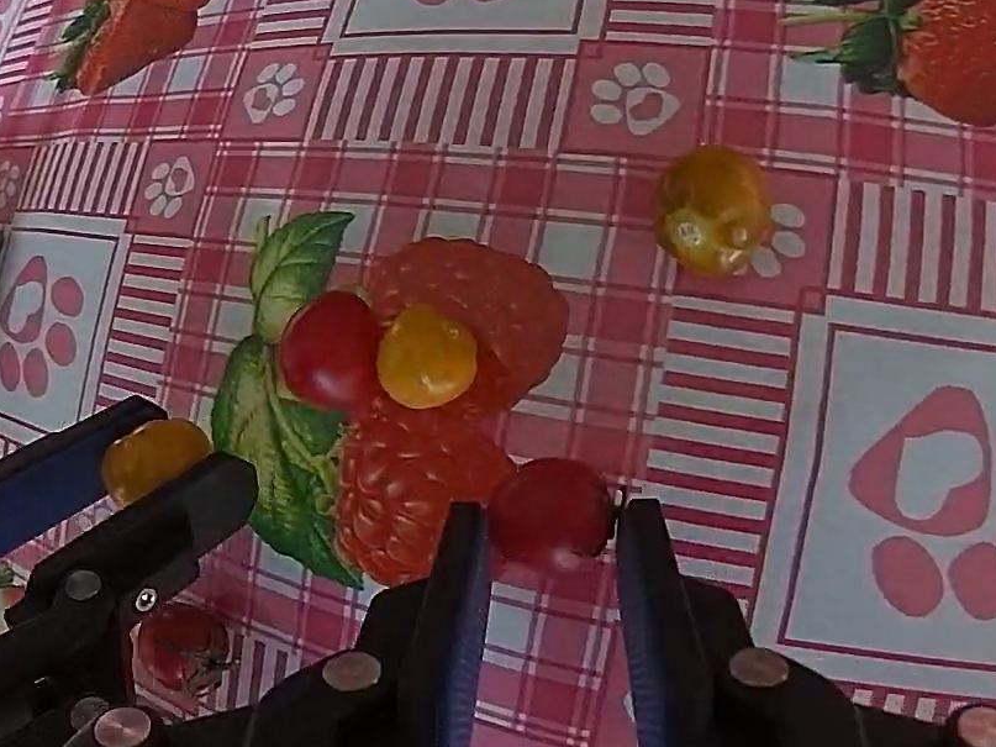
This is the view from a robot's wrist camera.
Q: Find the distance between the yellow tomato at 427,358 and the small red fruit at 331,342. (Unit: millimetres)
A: 22 mm
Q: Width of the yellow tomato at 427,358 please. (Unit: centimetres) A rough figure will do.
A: 2 cm
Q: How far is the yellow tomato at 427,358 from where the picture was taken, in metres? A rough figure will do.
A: 0.14 m
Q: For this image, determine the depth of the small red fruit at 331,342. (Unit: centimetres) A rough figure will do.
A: 15 cm
